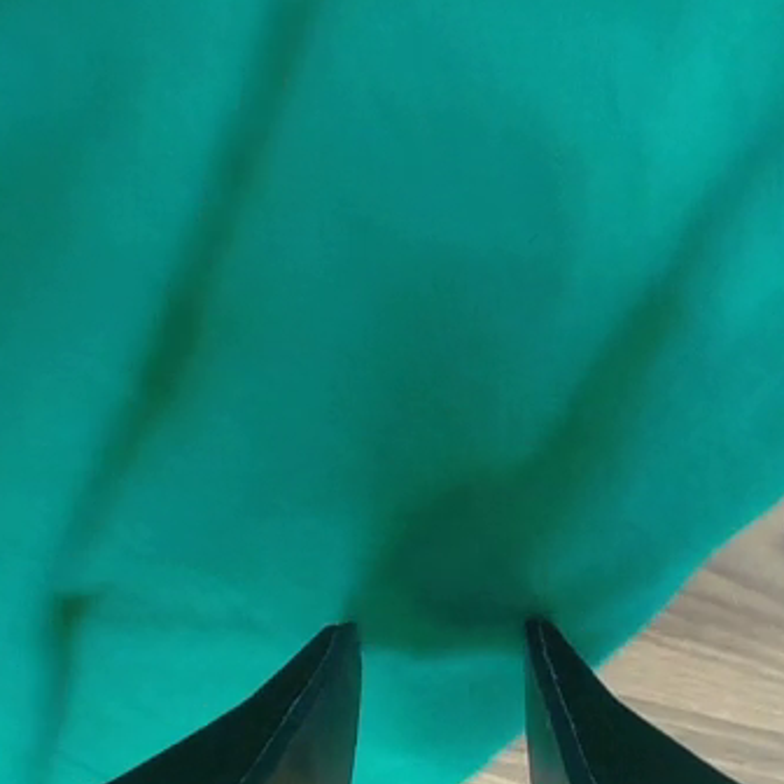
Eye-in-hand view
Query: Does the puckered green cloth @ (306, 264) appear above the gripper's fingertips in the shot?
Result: Yes.
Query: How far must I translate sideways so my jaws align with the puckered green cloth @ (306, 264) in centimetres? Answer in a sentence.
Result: In the left-right direction, the puckered green cloth @ (306, 264) is displaced from the claw by 1.5 cm to the left.
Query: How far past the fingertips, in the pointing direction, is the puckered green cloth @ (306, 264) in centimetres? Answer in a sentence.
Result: To be level with the puckered green cloth @ (306, 264), the gripper must still advance 1.6 cm.
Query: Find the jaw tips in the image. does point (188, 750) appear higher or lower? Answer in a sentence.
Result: Point (188, 750) is lower in the image.
